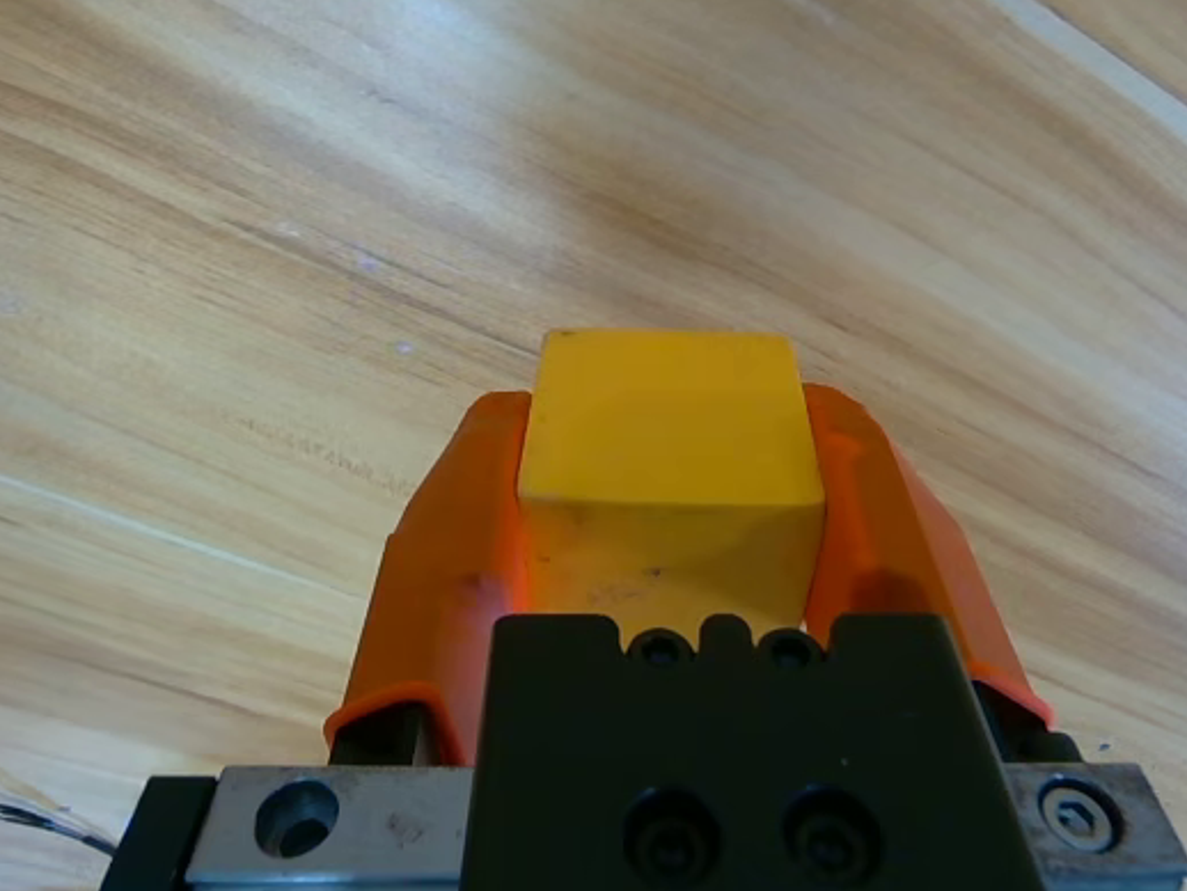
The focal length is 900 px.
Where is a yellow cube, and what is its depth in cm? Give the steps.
Position in the image: (672, 486)
Opposite edges: (519, 486), (821, 486)
Apparent size = 821 - 519 = 302 px
True size ≈ 4.0 cm
Distance = focal length × true size / apparent size = 900 × 4.0 / 302 = 11.9 cm
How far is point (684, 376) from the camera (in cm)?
13.6
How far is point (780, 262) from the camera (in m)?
0.21
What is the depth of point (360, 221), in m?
0.20
